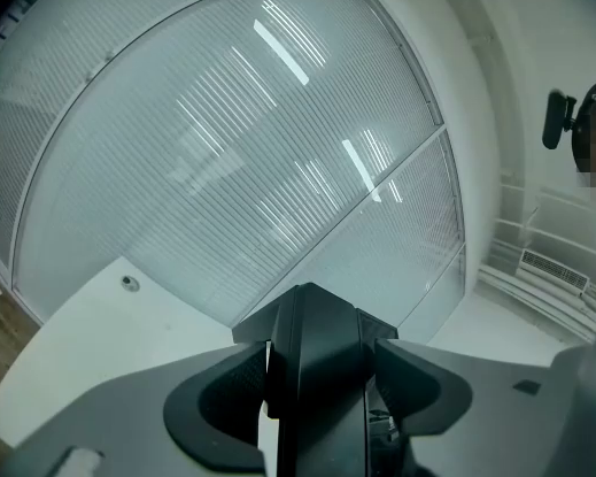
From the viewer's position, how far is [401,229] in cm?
91.3

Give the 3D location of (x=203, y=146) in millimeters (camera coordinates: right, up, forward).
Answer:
(-315, 309, 524)

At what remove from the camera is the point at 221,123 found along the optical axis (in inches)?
20.50

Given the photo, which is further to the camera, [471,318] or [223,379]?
[471,318]

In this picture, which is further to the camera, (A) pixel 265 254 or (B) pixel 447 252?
(B) pixel 447 252

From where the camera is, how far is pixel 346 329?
101 mm

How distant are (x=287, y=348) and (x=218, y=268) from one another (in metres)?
0.637

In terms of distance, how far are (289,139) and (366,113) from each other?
39.2 cm

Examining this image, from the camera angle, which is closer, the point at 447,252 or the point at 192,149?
the point at 192,149

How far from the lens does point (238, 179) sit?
592 mm

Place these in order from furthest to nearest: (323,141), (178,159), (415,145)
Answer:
(415,145), (323,141), (178,159)

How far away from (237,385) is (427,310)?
194.7cm

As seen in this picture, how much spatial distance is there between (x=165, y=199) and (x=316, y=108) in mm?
631

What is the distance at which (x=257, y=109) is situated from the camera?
1.784ft

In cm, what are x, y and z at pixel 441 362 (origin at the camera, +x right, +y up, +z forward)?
(6.4, -5.5, 5.0)

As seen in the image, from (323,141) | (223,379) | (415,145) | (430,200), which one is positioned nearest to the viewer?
(223,379)

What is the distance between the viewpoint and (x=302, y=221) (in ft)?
2.338

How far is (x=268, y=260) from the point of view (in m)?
0.707

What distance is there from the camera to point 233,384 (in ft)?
0.203

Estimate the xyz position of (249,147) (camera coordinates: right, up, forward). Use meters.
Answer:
(-0.170, 0.316, 0.575)

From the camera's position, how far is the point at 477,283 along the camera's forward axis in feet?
5.887

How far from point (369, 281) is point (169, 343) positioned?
96.1 cm

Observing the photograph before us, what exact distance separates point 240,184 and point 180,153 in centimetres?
22.8
